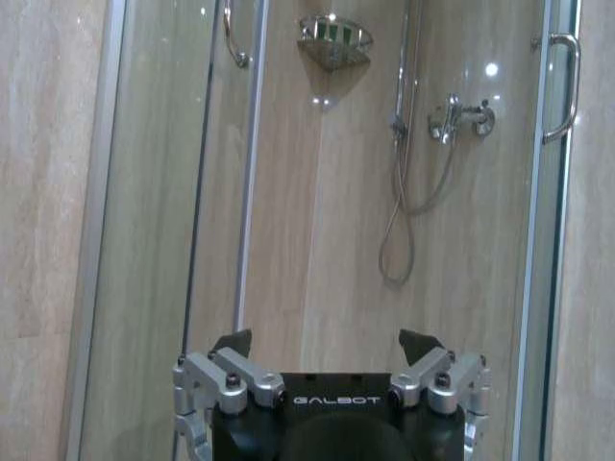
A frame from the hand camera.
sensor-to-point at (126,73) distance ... 69 cm
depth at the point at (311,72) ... 129 cm
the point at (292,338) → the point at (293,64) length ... 82 cm
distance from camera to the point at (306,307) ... 133 cm
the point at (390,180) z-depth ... 116 cm
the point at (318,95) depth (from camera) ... 133 cm
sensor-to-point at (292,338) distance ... 129 cm
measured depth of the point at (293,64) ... 121 cm
